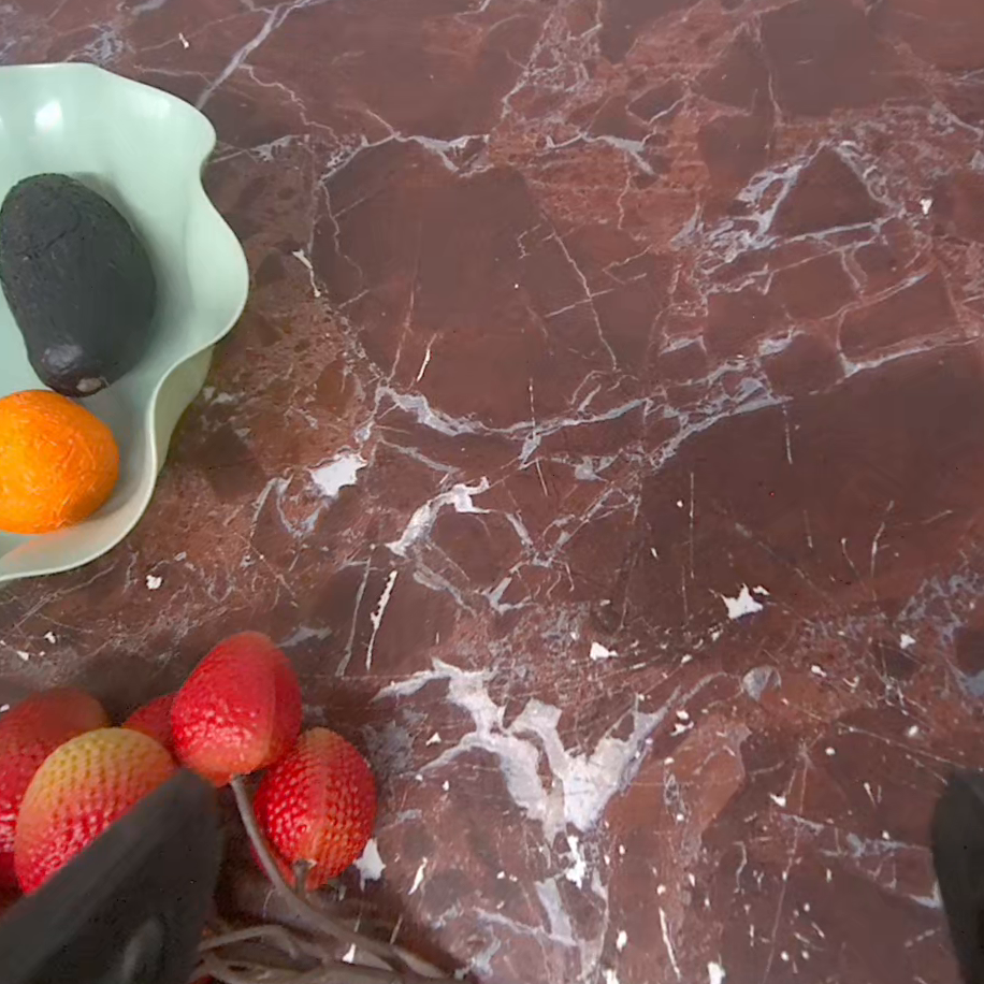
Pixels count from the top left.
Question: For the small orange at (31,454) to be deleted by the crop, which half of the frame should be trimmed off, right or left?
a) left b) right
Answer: a

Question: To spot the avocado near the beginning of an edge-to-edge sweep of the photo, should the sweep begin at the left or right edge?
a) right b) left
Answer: b

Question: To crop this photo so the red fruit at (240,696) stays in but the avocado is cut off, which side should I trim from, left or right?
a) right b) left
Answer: b

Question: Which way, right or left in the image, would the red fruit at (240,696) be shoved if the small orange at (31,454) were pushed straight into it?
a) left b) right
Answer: b

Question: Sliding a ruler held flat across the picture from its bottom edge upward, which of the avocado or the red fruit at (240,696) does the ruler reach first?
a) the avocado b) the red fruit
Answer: b

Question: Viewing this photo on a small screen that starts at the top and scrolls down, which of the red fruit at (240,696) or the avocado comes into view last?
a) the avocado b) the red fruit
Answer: b

